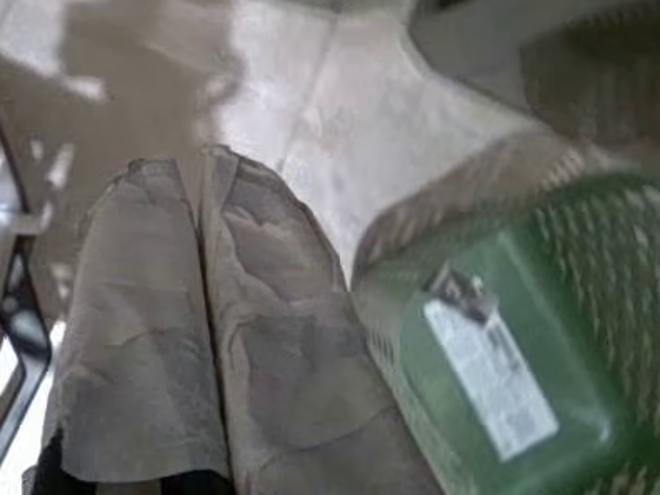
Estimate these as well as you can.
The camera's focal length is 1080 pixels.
**Question:** How far is point (519, 379) to point (277, 0) in cm?
**Answer:** 47.9 centimetres

**Question:** How far is point (430, 150) to the green laundry basket near (615, 407) in cm?
**Answer:** 33.1 centimetres

**Question:** How far is point (562, 109) to point (485, 445) in cm?
**Answer:** 37.2 centimetres

**Question:** How far is point (562, 39) to point (54, 154) in cm?
**Answer:** 51.5 centimetres

